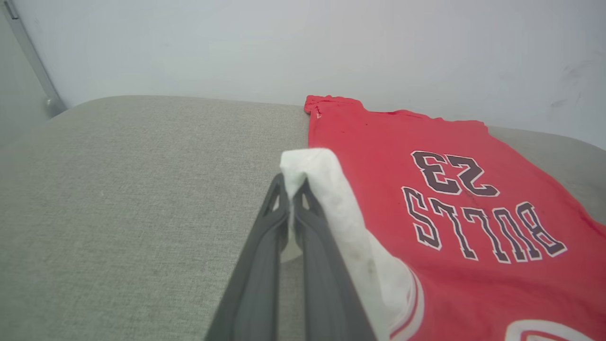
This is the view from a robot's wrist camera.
Ranking the point at (x=202, y=302) and the point at (x=383, y=224) by depth, the farther comes out as the point at (x=383, y=224).
Measured from the camera, the point at (x=405, y=169) is 0.294 m away.
The vector from the point at (x=405, y=169) to the point at (x=60, y=210) has a length of 0.364 m.
Straight-line distance, the point at (x=202, y=302) to the point at (x=383, y=224): 0.164 m.
The distance between the lens and the point at (x=194, y=299) is 0.157 m.
From the viewpoint of this photo, the point at (x=429, y=210) is 0.241 m away.
The camera is separated from the point at (x=60, y=210) by 0.199 m.
The distance from the camera to the point at (x=414, y=194) is 0.256 m.
